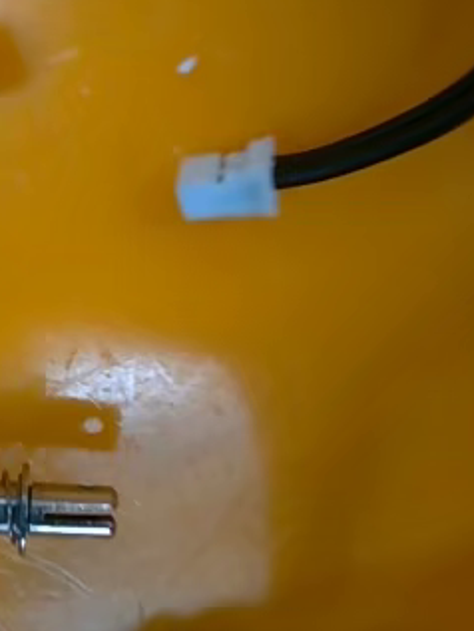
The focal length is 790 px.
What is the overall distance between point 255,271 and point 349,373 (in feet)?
0.054

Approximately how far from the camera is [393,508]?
0.097m

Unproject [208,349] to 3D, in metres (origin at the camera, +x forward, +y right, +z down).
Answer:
(0.082, -0.003, 0.004)

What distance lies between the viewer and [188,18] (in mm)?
65

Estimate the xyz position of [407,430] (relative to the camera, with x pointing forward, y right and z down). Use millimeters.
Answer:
(91, 19, 13)

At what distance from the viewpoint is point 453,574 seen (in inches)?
4.13

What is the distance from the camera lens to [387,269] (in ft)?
0.262

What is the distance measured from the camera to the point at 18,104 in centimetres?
6.7

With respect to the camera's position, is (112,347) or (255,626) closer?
(112,347)

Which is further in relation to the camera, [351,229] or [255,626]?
[255,626]

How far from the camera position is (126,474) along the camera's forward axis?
0.294 feet

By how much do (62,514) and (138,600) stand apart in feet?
0.082

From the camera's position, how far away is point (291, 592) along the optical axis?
0.103 meters

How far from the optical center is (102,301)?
78 mm

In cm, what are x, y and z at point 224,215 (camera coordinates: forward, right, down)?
(6.8, -0.1, -0.9)

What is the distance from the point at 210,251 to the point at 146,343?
12 millimetres

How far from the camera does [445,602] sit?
108mm

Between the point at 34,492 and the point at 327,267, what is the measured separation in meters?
0.039

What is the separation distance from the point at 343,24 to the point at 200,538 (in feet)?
0.199
